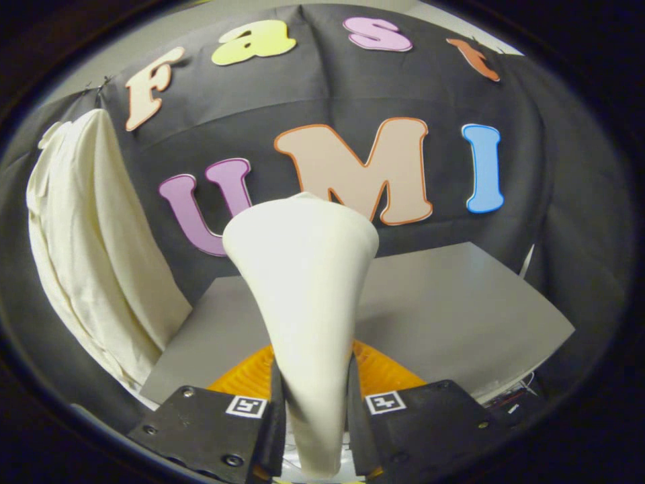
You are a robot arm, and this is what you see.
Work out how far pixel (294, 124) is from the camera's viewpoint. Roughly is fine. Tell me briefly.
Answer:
About 406 mm.
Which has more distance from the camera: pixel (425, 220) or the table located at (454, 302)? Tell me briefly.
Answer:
Pixel (425, 220), by depth.
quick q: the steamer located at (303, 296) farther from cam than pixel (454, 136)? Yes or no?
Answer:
no
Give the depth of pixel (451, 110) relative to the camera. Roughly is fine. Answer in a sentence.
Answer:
Its depth is about 368 mm.
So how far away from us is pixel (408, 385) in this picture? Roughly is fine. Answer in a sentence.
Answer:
I'd estimate 73 mm.
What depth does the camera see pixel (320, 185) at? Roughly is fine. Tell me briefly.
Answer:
Maybe 463 mm.
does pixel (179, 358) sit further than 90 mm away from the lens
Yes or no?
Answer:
yes
